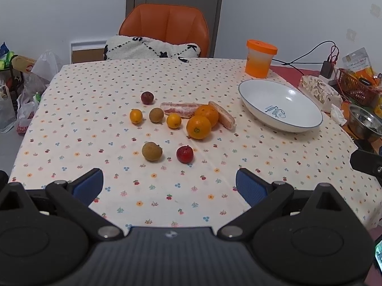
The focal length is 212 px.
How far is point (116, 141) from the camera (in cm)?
32.0
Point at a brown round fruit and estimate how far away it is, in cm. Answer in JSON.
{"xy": [157, 115], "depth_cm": 36.0}
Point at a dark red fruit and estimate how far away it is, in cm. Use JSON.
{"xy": [148, 97], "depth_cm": 40.8}
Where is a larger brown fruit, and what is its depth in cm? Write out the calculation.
Pixel: (152, 151)
Edges: (142, 147), (161, 156)
Size in the image = √((161 - 142)² + (156 - 147)²) = 21 px
Actual size ≈ 3.0 cm
Depth = focal length · actual size / size in the image = 212 · 3.0 / 21 = 30.3 cm
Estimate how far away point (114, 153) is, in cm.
29.6
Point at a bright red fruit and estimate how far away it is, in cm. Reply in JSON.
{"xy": [185, 154], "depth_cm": 28.8}
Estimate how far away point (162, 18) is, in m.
1.035
